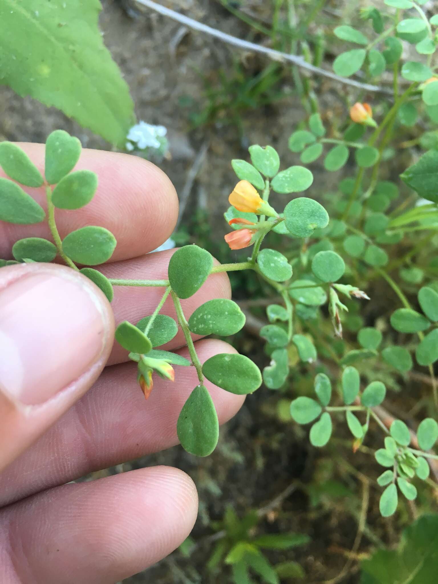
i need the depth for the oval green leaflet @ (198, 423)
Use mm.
97
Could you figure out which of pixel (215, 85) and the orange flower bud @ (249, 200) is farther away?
pixel (215, 85)
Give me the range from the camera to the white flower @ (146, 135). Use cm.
14
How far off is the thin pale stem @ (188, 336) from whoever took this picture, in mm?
98
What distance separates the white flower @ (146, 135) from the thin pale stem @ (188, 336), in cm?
6
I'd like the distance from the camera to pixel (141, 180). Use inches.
5
